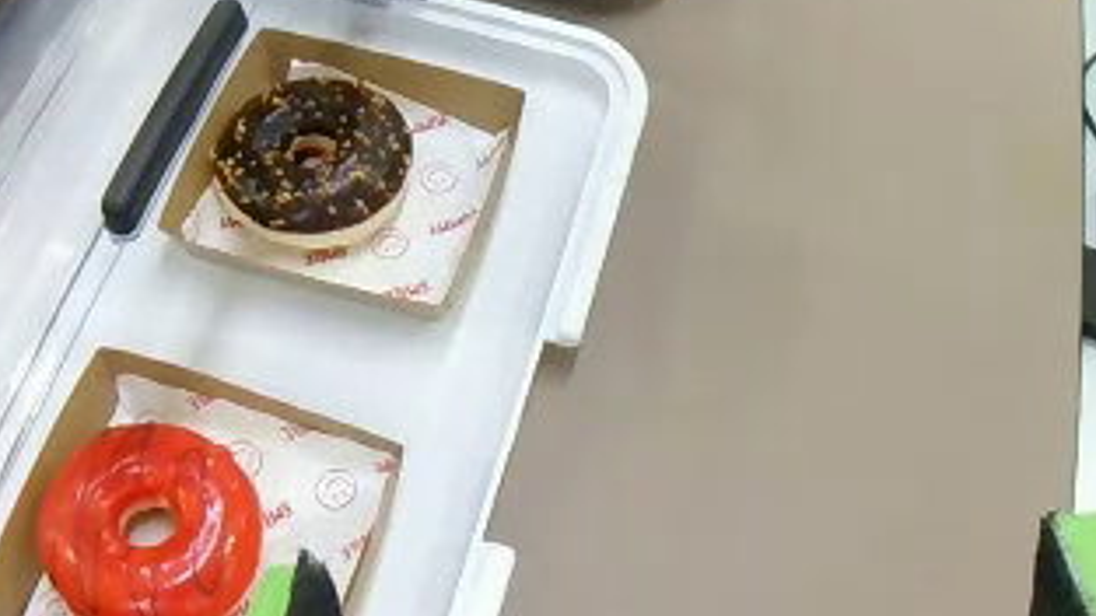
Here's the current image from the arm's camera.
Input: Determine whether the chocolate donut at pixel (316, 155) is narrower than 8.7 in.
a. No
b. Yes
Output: b
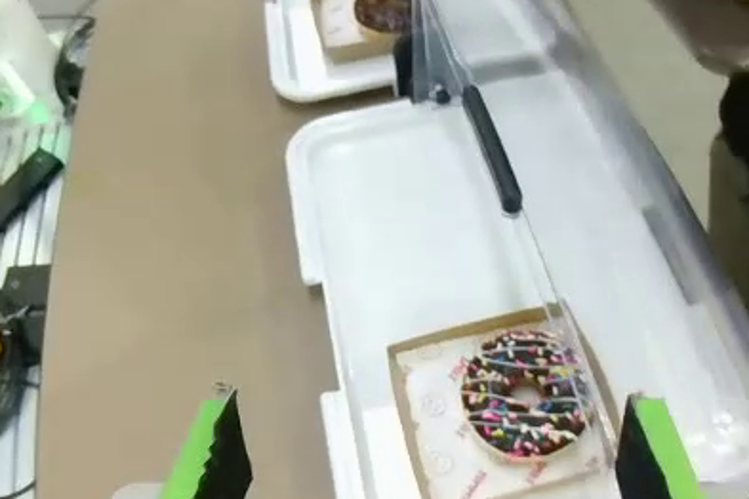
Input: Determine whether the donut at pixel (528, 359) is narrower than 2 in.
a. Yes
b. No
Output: b
